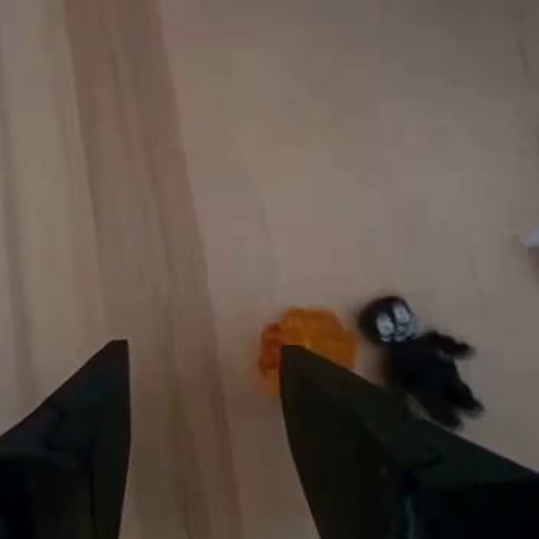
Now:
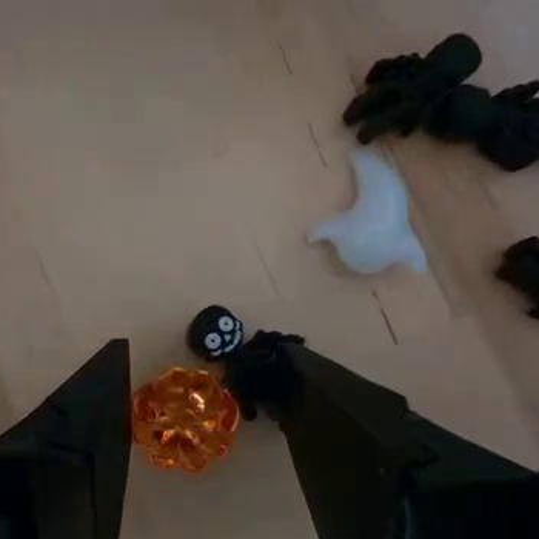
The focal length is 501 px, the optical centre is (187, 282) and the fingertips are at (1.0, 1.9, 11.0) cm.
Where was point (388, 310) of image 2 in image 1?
out of view
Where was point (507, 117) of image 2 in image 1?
out of view
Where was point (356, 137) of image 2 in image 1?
out of view
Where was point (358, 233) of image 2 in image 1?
out of view
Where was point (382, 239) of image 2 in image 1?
out of view
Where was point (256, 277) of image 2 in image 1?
[460, 275]
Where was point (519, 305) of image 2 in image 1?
out of view
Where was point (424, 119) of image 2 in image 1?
out of view
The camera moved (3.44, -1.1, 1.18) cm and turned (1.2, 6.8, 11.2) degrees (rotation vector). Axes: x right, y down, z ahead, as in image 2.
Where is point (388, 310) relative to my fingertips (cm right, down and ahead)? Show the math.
Same point in image 1: out of view, so can't triangulate
Depth ≈ 11.6 cm
Right of the camera = (x - centre x) · depth / focal length = (388 - 187) · 11.6 / 501 = 4.7 cm
Down from the camera = (y - centre y) · depth / focal length = (310 - 282) · 11.6 / 501 = 0.6 cm
From the fingertips = (right, down, depth) - fingertips = (4.7, 0.6, 11.6) - (1.0, 1.9, 11.0) = (3.7, -1.3, 0.6) cm
Would the fingertips close on that exact spot? maybe
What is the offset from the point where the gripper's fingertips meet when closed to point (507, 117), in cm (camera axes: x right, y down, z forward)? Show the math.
Same point in image 1: out of view, so can't triangulate
Depth ≈ 11.3 cm
Right of the camera = (x - centre x) · depth / focal length = (507 - 187) · 11.3 / 501 = 7.2 cm
Down from the camera = (y - centre y) · depth / focal length = (117 - 282) · 11.3 / 501 = -3.7 cm
From the fingertips = (right, down, depth) - fingertips = (7.2, -3.7, 11.3) - (1.0, 1.9, 11.0) = (6.2, -5.6, 0.3) cm
Would the fingertips close on that exact spot? no
